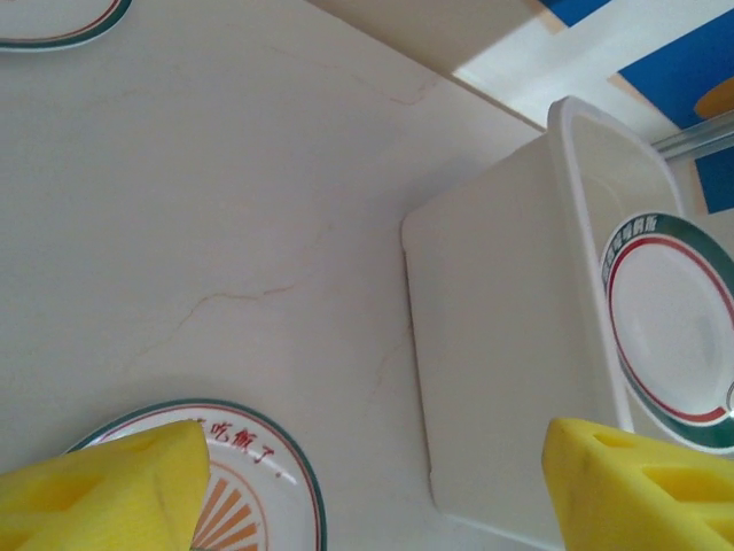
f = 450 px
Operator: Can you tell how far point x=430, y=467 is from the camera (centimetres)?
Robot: approximately 38.6 centimetres
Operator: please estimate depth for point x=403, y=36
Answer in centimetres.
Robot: approximately 48.5 centimetres
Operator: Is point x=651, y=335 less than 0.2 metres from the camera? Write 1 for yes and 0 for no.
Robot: 0
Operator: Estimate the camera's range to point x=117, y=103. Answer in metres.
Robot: approximately 0.288 metres
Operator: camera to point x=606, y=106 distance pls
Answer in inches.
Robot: approximately 25.4 inches
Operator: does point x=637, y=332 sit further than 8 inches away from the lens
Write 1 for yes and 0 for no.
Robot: 1
